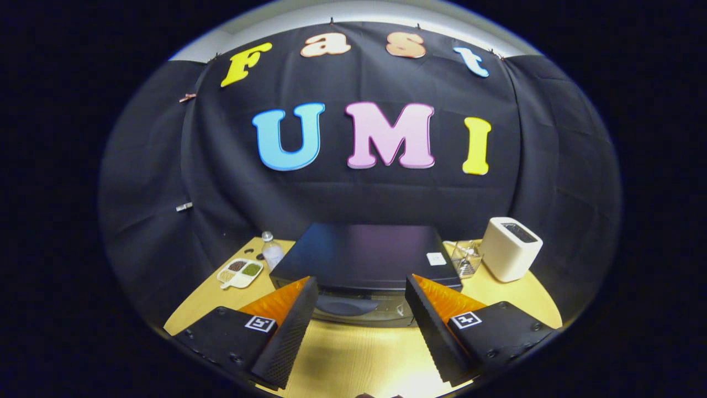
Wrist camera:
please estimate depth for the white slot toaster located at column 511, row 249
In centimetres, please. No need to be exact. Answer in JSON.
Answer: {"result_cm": 37}
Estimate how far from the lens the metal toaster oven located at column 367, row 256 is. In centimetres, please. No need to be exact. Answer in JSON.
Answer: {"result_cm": 33}
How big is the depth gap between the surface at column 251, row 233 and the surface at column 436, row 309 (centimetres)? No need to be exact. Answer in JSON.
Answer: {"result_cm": 70}
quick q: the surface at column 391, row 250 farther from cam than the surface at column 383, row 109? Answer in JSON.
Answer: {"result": false}
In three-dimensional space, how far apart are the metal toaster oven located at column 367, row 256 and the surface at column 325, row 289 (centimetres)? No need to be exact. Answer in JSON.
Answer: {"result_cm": 11}
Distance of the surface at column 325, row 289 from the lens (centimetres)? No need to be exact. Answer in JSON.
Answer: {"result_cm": 25}
